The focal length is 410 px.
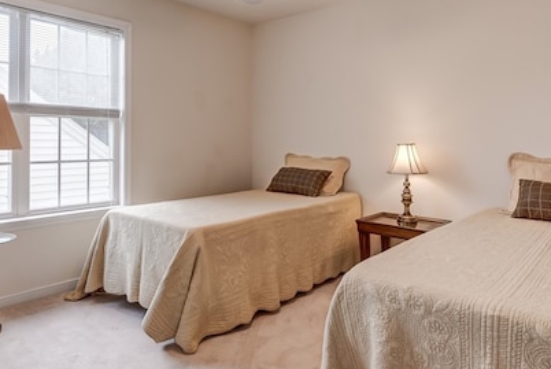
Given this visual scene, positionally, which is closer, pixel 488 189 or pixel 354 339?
pixel 354 339

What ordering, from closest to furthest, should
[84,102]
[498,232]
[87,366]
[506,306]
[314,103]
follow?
[506,306] < [87,366] < [498,232] < [84,102] < [314,103]

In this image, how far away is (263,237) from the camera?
2.81m

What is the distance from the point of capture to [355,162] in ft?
13.1

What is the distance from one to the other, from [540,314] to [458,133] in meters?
2.31

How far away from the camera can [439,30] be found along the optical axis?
3473mm

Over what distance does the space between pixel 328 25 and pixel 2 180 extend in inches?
125

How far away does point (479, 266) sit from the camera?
1861 millimetres

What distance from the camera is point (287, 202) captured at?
3.39 m

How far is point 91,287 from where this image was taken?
2.88 meters

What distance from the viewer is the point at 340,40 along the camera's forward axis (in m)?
3.97

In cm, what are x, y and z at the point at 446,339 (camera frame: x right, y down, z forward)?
(55, 50, 151)

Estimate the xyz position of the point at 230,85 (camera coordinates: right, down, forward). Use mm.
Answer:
(-488, -1068, 4335)

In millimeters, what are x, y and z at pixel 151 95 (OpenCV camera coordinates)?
(-1102, -789, 3486)

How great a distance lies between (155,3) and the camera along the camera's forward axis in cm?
345

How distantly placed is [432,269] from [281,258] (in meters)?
1.33

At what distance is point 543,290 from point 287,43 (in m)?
3.37

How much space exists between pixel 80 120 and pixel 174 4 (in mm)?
1440

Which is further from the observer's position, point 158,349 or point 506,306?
point 158,349

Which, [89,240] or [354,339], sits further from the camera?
[89,240]

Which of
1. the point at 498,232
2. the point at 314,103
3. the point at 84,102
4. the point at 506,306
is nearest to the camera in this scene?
the point at 506,306

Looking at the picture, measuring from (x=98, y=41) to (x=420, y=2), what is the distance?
8.93 ft

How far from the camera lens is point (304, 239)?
3.18 metres
